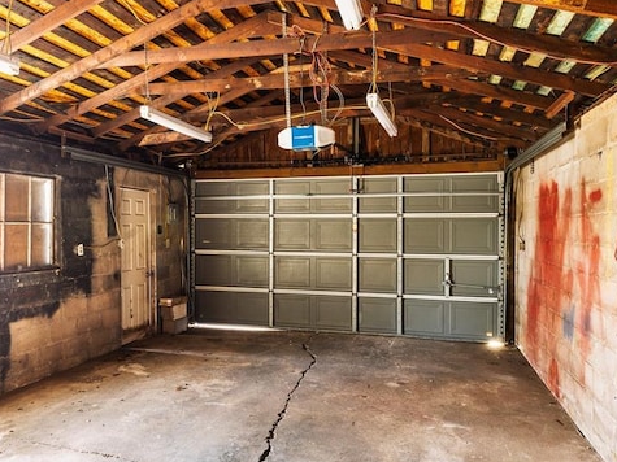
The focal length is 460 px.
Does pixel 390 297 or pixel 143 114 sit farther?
pixel 390 297

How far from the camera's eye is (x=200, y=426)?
3.57m

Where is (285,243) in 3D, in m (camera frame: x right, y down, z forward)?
(-0.37, 0.19, 7.12)

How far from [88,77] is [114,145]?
1856mm

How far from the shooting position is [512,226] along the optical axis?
6.36 m

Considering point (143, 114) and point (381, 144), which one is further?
point (381, 144)

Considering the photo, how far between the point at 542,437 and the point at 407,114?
4052mm

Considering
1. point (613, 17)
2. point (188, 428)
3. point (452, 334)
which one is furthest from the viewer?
point (452, 334)

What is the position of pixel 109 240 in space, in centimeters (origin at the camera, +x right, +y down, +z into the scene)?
(-250, 12, 561)

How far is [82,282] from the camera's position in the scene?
5.16 meters

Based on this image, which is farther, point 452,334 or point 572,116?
point 452,334

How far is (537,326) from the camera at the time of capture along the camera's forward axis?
16.9 ft

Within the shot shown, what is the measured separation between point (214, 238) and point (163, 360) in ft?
8.11

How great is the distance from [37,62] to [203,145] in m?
3.35

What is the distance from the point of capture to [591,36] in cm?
293

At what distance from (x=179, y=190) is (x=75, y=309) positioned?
2696 millimetres

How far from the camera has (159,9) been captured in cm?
334

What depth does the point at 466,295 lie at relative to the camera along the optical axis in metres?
6.49

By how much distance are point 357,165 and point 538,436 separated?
4.17m

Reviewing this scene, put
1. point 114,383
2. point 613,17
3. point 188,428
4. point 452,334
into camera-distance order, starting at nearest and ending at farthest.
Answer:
point 613,17
point 188,428
point 114,383
point 452,334

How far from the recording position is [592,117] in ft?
11.8

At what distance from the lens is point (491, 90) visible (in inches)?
163

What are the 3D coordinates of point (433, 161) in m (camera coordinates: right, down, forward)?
(1.71, -0.97, 6.61)
